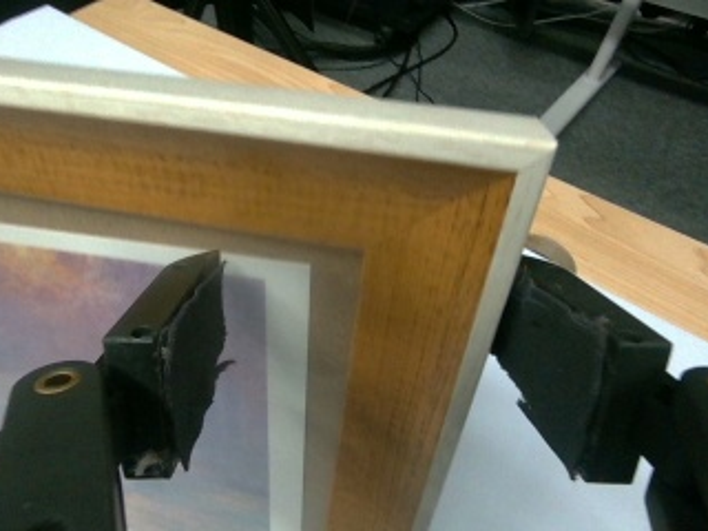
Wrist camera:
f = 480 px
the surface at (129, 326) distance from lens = 0.068 m.
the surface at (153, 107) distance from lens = 0.073 m.
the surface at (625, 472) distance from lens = 0.077 m.
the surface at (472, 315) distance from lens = 0.087 m.
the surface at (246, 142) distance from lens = 0.077 m.
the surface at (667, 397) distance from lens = 0.072 m.
